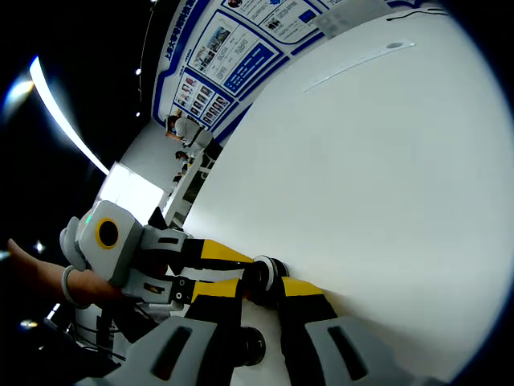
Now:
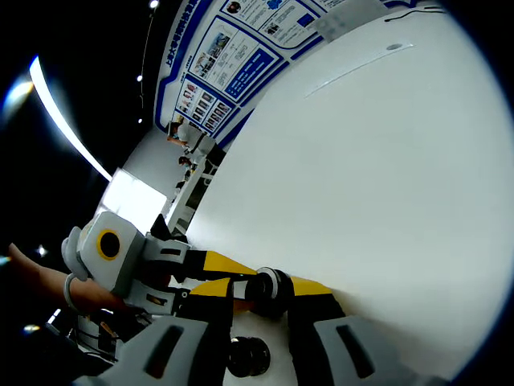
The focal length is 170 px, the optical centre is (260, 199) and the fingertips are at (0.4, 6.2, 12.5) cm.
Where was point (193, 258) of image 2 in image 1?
[191, 247]
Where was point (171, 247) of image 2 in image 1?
[169, 236]
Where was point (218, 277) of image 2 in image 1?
[216, 266]
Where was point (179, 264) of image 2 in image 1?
[177, 253]
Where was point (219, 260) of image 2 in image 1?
[217, 249]
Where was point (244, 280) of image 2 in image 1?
[241, 268]
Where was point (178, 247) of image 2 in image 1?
[176, 236]
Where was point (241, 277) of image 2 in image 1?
[238, 265]
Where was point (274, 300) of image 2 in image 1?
[269, 291]
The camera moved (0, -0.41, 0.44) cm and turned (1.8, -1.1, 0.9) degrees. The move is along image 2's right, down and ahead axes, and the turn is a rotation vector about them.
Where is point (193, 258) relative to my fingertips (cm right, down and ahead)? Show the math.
In image 1: (191, 247)
Lens distortion: small
Without the rotation = (191, 247) rotated by (-1.8, 1.1, -0.9) degrees = (195, 253)
Disparity in y = 253 − 258 = -5 px, too small to triangulate
Depth by eye ≈ 14.0 cm
Right of the camera ≈ -6.0 cm
Down from the camera ≈ 5.4 cm
Offset = (right, down, depth) − fingertips = (-6.0, 5.4, 14.0) − (0.4, 6.2, 12.5) = (-6.4, -0.8, 1.5) cm
Between the fingers? no
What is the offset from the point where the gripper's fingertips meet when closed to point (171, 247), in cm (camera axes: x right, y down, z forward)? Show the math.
In image 1: (169, 236)
Lens distortion: too large to triangulate
Depth by eye ≈ 15.0 cm
Right of the camera ≈ -8.9 cm
Down from the camera ≈ 4.8 cm
Offset = (right, down, depth) − fingertips = (-8.9, 4.8, 15.0) − (0.4, 6.2, 12.5) = (-9.3, -1.4, 2.5) cm
Between the fingers? no
